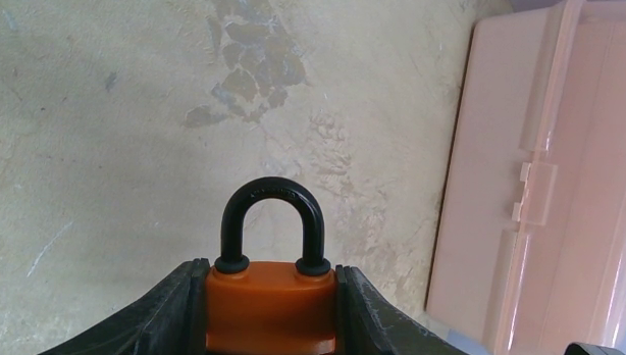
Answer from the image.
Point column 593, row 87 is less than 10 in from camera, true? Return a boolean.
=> false
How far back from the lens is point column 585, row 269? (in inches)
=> 18.6 in
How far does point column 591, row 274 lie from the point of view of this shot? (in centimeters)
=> 47.0 cm
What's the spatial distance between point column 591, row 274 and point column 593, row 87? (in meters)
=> 0.198 m
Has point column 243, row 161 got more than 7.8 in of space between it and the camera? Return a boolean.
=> true
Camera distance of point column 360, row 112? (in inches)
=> 16.6 in
